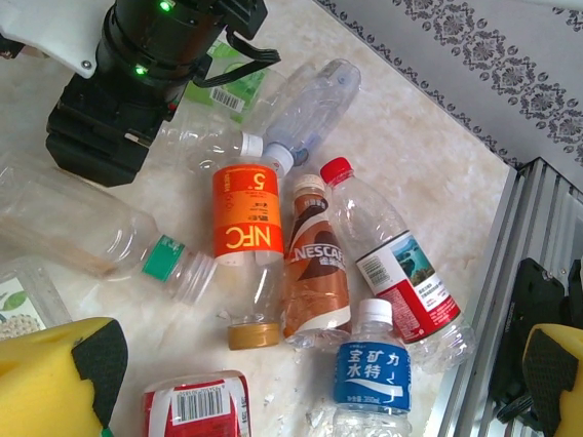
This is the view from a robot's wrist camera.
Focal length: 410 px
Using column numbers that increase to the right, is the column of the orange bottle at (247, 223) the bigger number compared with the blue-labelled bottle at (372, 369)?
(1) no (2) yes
(1) no
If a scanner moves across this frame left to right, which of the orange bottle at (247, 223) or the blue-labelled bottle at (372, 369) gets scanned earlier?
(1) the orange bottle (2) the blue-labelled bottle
(1) the orange bottle
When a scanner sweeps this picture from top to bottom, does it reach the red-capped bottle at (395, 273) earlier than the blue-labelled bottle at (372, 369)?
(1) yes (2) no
(1) yes
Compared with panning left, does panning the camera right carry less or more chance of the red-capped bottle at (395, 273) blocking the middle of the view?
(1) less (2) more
(2) more
